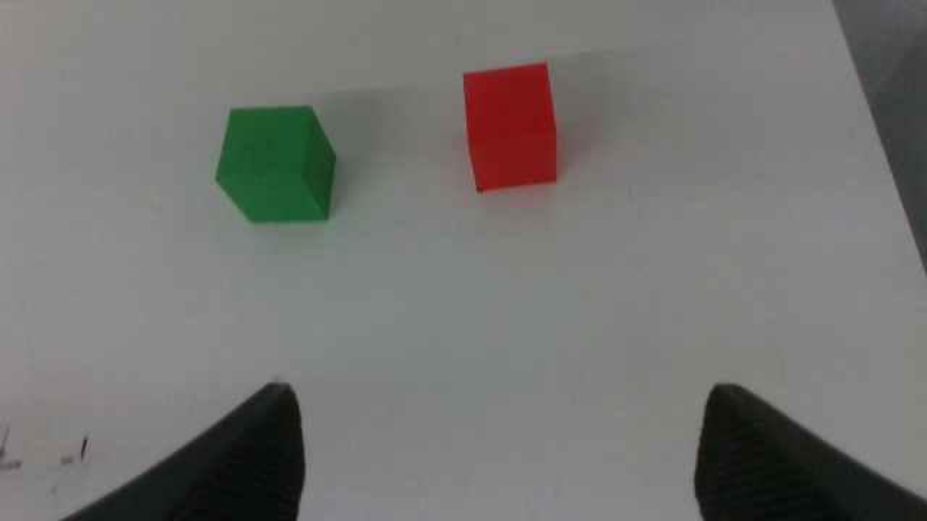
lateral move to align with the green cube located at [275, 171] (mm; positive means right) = -114
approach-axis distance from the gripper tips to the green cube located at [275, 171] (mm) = 268
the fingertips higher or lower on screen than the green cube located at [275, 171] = lower
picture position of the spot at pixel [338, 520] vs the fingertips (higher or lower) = lower
